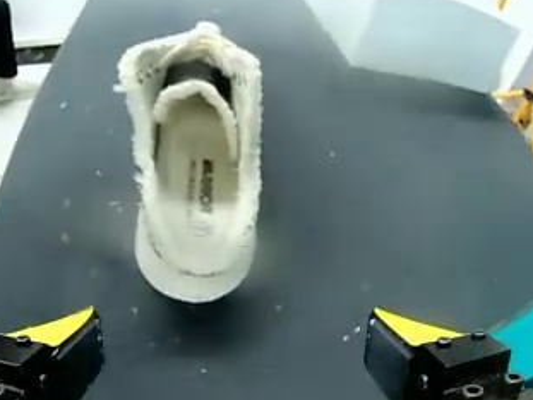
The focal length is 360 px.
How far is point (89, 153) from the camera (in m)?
0.29
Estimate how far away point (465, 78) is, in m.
0.48
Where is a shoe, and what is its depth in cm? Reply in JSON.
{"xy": [194, 169], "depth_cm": 26.6}
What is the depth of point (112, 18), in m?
0.46
